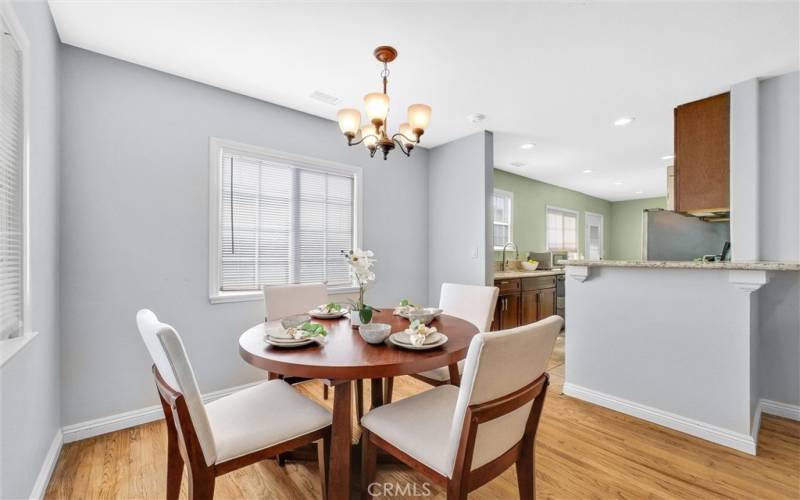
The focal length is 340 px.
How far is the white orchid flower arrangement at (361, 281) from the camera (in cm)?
178.1
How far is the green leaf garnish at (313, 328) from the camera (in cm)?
155.3
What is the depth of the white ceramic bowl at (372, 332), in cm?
152.6
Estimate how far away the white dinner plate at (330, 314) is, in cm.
214.1
